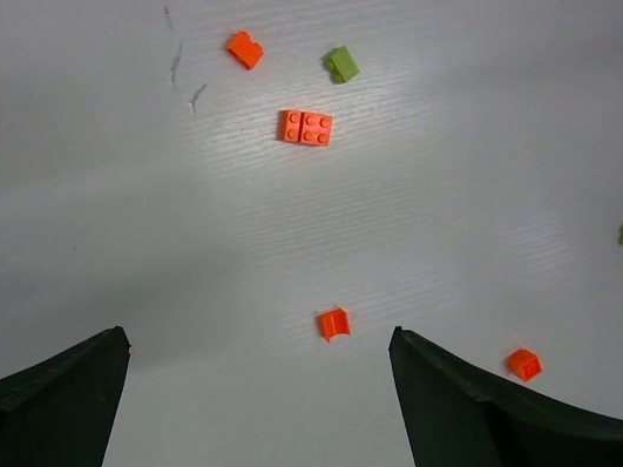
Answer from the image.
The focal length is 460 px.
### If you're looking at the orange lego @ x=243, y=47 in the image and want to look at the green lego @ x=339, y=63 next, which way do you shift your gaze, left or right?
Right.

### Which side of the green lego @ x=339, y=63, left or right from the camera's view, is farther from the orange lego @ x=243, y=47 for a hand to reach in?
Right.

